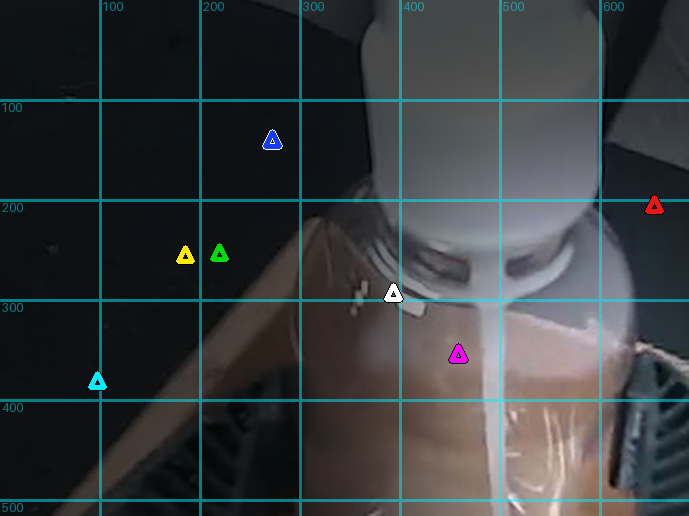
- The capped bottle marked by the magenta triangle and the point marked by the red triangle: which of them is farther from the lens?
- The point marked by the red triangle, I'd say.
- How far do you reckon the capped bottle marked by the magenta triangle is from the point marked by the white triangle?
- 1.0 cm or so.
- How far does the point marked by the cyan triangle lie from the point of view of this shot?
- It's about 21.5 cm away.
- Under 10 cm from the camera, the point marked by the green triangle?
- No.
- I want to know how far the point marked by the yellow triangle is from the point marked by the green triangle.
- Around 0.8 cm.
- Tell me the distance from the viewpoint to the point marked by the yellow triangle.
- 23.7 cm or so.
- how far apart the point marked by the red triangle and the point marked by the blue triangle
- It's about 10.6 cm.
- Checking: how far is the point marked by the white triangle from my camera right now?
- I'd estimate 10.5 cm.
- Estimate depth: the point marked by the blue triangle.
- It's about 26.4 cm away.
